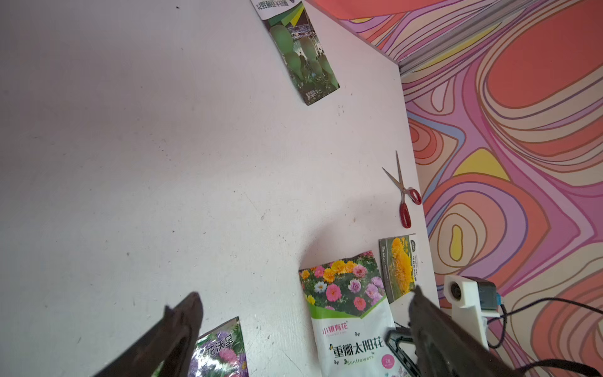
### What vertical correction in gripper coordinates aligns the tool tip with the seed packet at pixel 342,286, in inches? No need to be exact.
The gripper should go 6 in down.

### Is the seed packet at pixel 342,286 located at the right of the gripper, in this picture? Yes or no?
yes

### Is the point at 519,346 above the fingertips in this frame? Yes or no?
No.

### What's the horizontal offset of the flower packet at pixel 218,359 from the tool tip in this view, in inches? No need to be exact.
Roughly 3 in to the left.

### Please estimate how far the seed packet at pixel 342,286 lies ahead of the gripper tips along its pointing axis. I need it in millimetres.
129 mm or so.

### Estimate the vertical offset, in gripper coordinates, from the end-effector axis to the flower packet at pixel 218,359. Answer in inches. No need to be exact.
The gripper should go 6 in down.

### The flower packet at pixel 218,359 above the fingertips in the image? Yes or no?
No.

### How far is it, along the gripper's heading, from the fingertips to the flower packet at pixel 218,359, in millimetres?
51 mm or so.

